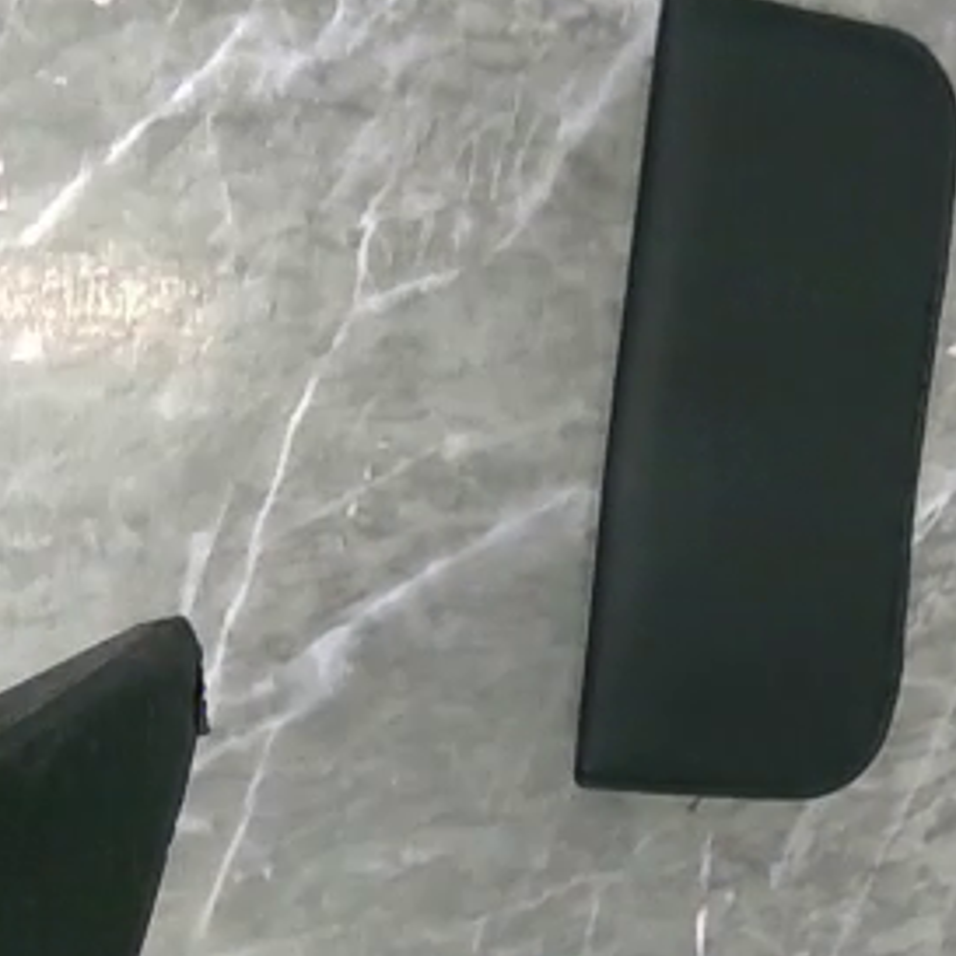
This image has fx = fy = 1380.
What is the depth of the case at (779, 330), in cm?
37.5
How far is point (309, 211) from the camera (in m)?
0.36
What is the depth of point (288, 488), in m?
0.37
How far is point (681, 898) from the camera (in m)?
0.40
